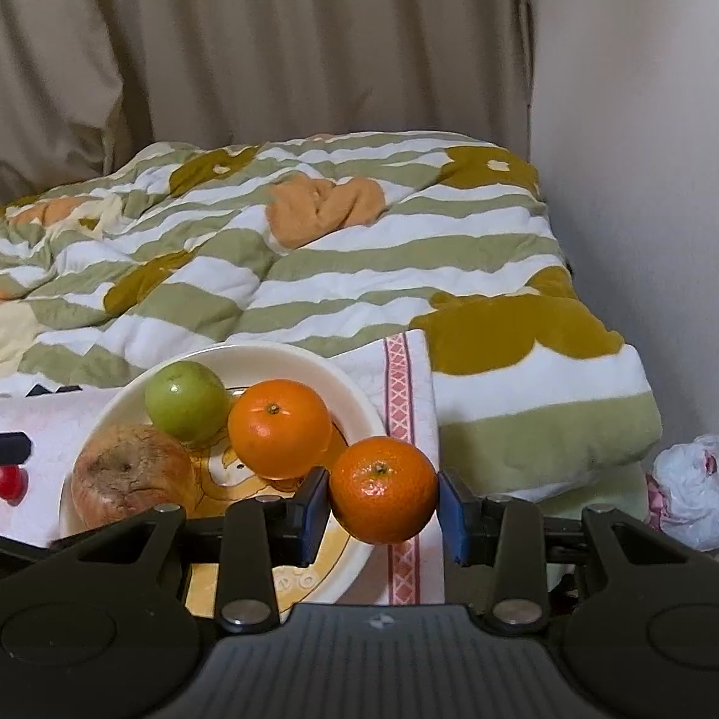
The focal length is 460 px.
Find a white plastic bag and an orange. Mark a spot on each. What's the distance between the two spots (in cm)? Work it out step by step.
White plastic bag: pixel (698, 478), depth ≈ 49.7 cm
Orange: pixel (381, 483), depth ≈ 12.4 cm
Difference in the image plane ≈ 43.9 cm
Depth difference = 49.7 - 12.4 = 37.3 cm
Total distance = √(difference in the image plane² + depth difference²) = √(43.9² + 37.3²) = 57.6 cm
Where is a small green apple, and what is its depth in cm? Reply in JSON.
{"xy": [189, 402], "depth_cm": 25.4}
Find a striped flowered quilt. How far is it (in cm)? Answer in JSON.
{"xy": [327, 246], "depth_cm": 76.7}
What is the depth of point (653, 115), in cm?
54.8
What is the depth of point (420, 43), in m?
1.053
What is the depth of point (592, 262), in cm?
88.5
